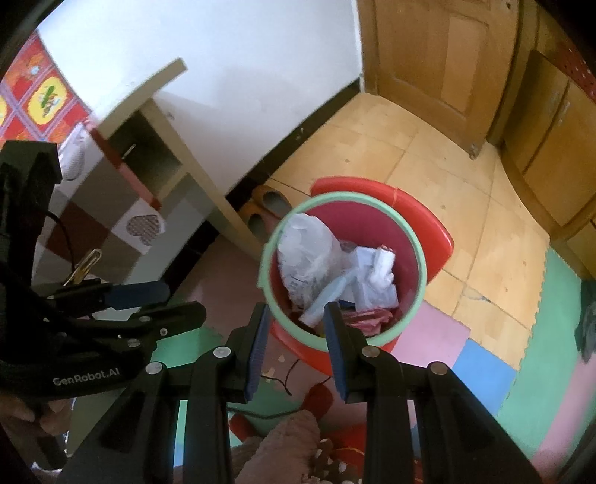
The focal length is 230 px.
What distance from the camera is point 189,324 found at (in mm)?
128

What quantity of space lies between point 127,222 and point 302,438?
0.58m

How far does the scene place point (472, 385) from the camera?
0.53m

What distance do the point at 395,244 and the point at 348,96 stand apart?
1.30 meters

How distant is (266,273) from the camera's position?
330 mm

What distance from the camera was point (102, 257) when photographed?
0.759ft

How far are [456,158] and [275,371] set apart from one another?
4.243ft

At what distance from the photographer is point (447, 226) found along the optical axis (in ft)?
2.61

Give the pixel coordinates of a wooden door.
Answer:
[439,66]

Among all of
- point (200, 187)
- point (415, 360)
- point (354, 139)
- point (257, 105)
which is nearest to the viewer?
point (200, 187)

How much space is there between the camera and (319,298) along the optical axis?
35.2 centimetres

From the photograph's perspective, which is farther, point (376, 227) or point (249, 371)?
point (376, 227)

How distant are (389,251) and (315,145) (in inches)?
36.07

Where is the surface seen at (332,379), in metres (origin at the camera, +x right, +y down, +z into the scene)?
(0.111, 0.428, 0.665)

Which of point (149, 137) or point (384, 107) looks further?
point (384, 107)

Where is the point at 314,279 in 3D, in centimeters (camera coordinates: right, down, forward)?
(2.6, 4.7, 36.2)

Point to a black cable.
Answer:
(283, 383)

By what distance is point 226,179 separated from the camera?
0.89m

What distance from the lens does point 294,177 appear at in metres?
1.04
